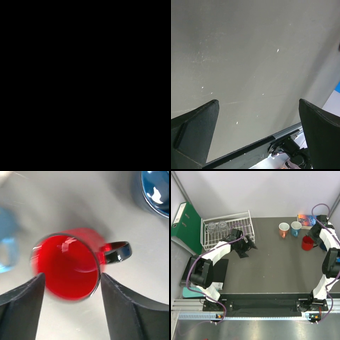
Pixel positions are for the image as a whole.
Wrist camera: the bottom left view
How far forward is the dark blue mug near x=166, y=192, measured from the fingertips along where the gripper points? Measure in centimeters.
11.4 cm.
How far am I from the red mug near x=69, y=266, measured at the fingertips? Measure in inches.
3.1 in.
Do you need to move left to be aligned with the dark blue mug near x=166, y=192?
Nope.
